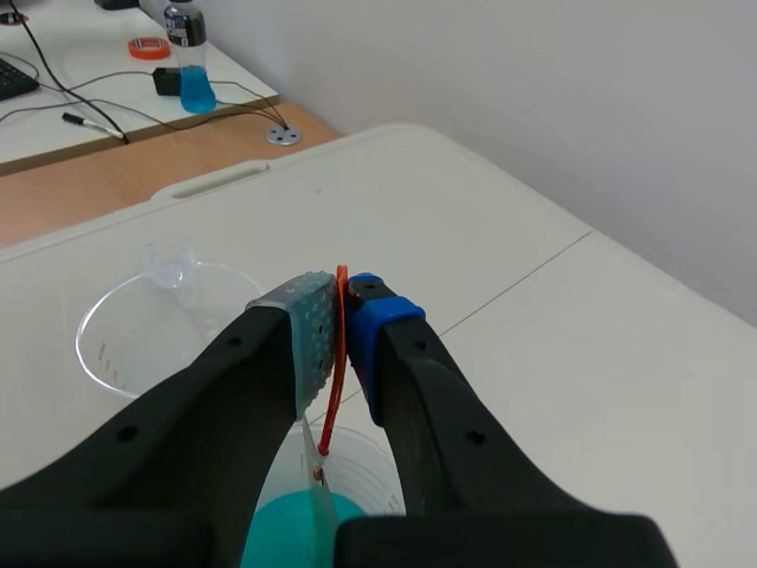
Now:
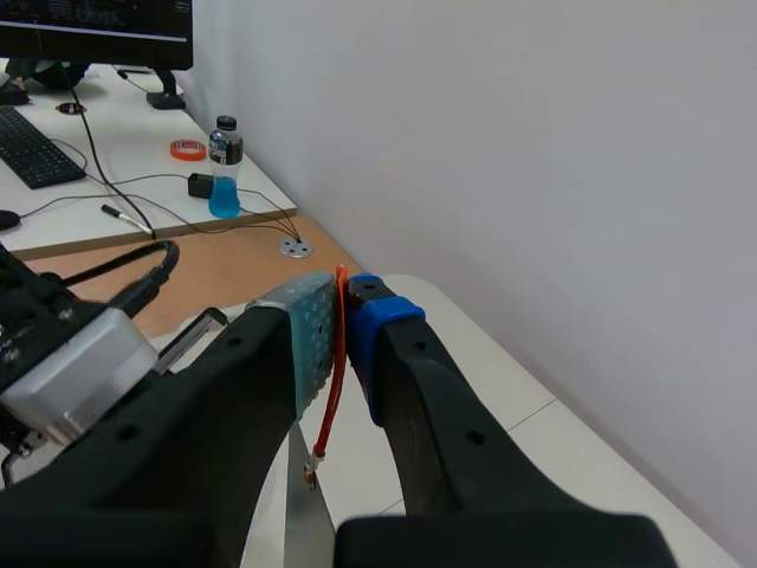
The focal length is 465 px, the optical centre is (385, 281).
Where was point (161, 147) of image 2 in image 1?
[118, 47]
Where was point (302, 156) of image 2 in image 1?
[274, 31]
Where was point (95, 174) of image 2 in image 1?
[49, 83]
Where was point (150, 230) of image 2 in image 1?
[121, 133]
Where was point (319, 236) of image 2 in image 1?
[308, 120]
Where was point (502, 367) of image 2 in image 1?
[527, 204]
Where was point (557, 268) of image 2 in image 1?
[581, 89]
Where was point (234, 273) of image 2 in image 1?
[220, 168]
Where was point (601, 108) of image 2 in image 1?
out of view
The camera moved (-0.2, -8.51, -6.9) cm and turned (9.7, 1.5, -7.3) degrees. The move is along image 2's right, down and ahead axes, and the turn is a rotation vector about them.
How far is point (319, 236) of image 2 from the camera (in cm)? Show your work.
In image 1: (308, 120)
Lens distortion: small
Corrected for the turn = (308, 120) rotated by (-9.7, -1.5, 7.3) degrees = (315, 195)
Parallax in y = 195 − 236 = -41 px
Pixels from centre = 195 − 281 = -86 px
Depth = (focal length × move down − pixels from centre × move ahead) ÷ parallax = (465 × (-8.51) − (-86) × (-6.9)) ÷ (-41) = (-3957.15 − 593.4) ÷ (-41) = -4550.55 ÷ (-41) = 111.0 cm
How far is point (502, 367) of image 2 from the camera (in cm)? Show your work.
In image 1: (527, 204)
Lens distortion: small
Corrected for the turn = (527, 204) rotated by (-9.7, -1.5, 7.3) degrees = (516, 301)
Parallax in y = 301 − 367 = -66 px
Pixels from centre = 301 − 281 = 20 px
Depth = (focal length × move down − pixels from centre × move ahead) ÷ parallax = (465 × (-8.51) − 20 × (-6.9)) ÷ (-66) = (-3957.15 − (-138)) ÷ (-66) = -3819.15 ÷ (-66) = 57.9 cm
